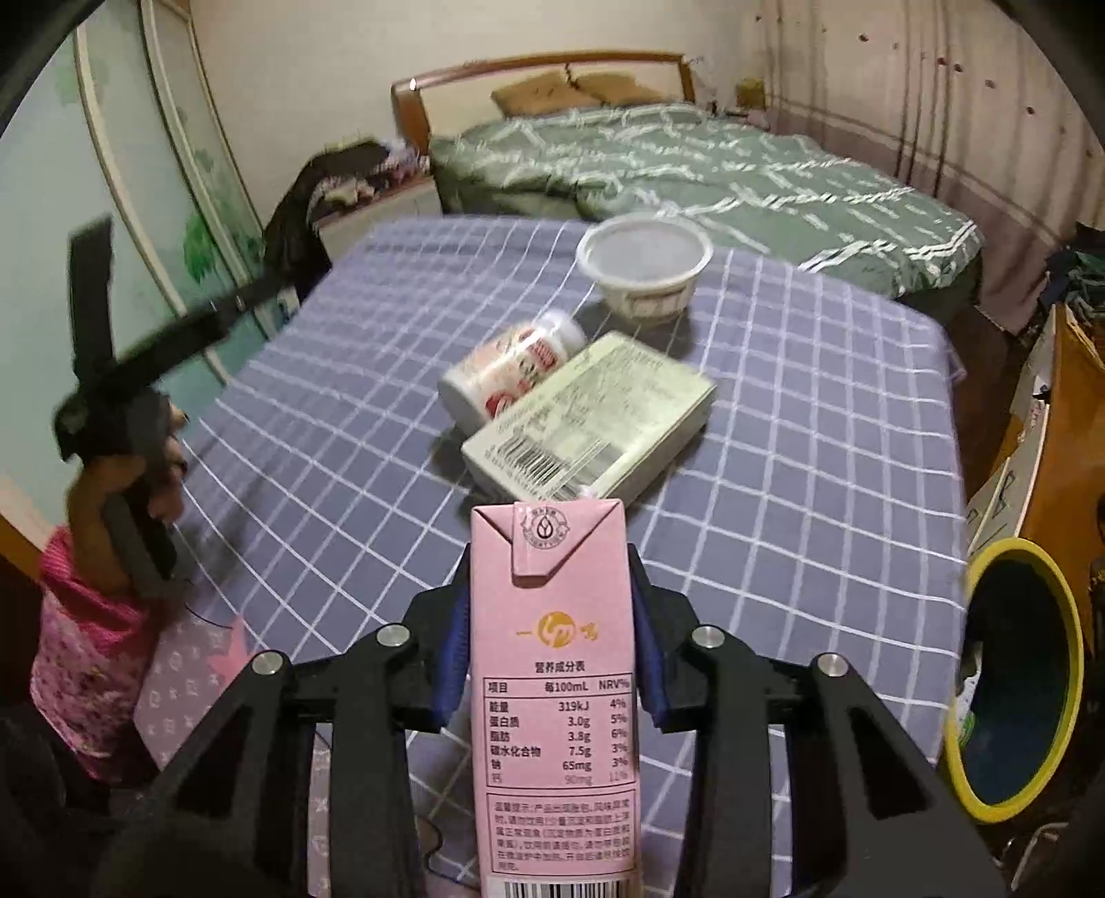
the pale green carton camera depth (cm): 20.7
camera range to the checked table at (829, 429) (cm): 21.9
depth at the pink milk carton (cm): 8.3
